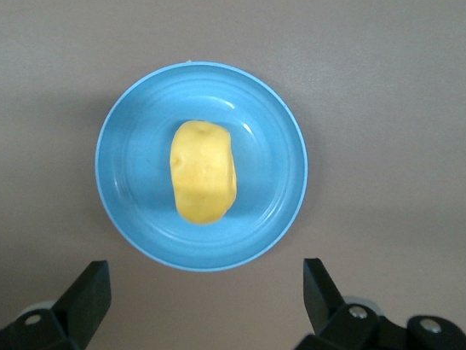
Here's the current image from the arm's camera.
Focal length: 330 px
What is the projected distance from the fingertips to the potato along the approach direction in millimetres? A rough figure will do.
115

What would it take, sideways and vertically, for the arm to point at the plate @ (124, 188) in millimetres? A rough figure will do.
left: 89, up: 1

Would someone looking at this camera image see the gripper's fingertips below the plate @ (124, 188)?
yes

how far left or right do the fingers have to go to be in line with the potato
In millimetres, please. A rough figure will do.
left: 10

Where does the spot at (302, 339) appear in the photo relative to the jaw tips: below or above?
below

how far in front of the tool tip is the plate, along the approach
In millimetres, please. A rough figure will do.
160

